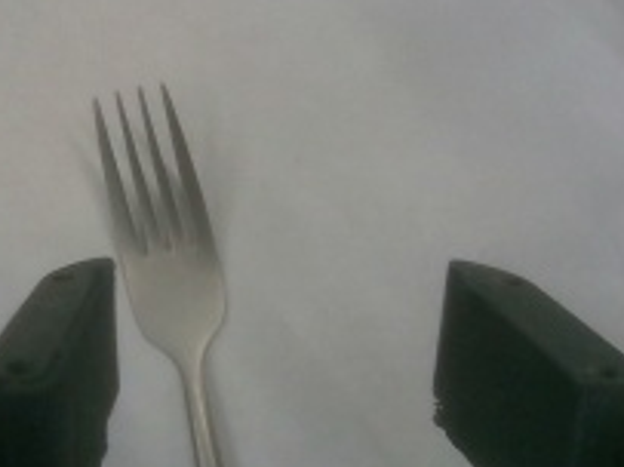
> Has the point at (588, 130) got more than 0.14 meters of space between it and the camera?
Yes
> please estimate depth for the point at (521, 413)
0.083 meters
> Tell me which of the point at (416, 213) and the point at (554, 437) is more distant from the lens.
The point at (416, 213)
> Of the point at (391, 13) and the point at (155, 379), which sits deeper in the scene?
The point at (391, 13)
